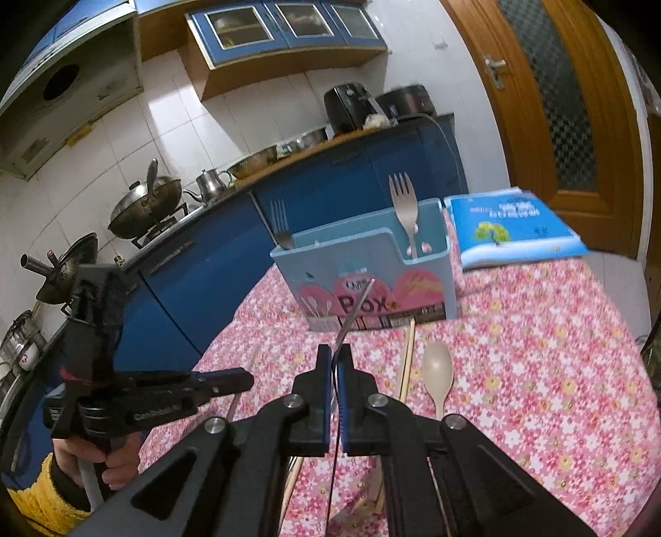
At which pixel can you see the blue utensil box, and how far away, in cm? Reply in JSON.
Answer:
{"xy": [364, 273], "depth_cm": 24.3}

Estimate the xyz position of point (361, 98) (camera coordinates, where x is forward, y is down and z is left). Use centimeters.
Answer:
(95.5, -90.0, -14.5)

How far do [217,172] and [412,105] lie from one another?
1052 mm

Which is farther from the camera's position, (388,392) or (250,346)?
(250,346)

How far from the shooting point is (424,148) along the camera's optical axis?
3.353 feet

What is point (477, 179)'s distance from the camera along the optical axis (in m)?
1.250

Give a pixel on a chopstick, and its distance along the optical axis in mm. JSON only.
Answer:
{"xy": [407, 359], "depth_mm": 225}

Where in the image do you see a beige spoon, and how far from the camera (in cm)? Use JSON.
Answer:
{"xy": [439, 372], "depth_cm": 19.4}

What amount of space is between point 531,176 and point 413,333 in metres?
1.275

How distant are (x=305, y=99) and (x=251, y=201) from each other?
948 millimetres

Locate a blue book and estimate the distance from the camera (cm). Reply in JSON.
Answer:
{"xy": [512, 228], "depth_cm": 31.1}

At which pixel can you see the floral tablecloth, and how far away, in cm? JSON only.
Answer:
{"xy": [536, 372], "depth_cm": 14.6}

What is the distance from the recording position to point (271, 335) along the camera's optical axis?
1.146 ft

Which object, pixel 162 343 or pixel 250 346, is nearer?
pixel 250 346

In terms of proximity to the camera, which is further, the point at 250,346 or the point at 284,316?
the point at 284,316

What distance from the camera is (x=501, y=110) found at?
2.561 feet

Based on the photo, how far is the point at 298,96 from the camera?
1.113 metres

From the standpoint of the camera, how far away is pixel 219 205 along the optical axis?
0.601 m

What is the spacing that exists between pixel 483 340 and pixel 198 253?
0.660 meters

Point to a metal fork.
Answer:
[355,305]

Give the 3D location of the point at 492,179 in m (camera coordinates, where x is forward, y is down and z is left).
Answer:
(1.173, -0.632, -0.944)

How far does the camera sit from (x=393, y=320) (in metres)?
0.266

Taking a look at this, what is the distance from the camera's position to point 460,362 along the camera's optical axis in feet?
0.643
